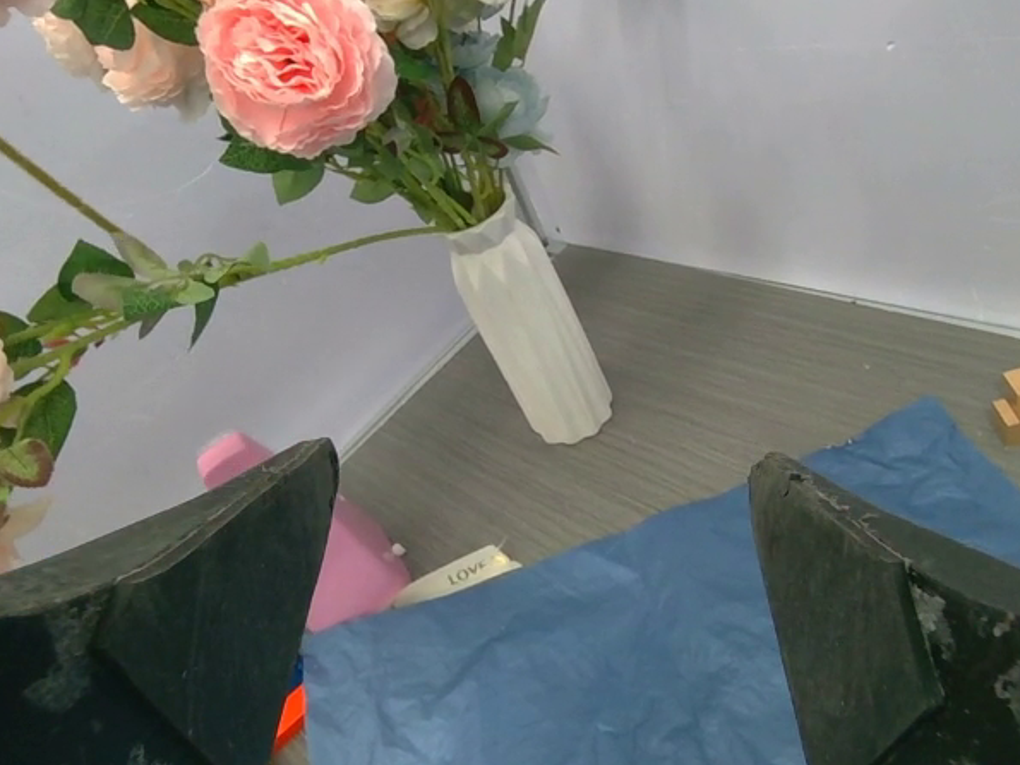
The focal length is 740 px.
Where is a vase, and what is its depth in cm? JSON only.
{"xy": [510, 287], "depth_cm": 57.8}
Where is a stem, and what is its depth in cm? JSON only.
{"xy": [42, 175], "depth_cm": 61.0}
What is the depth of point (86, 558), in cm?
8.9
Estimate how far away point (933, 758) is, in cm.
7.9
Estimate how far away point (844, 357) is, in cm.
65.1
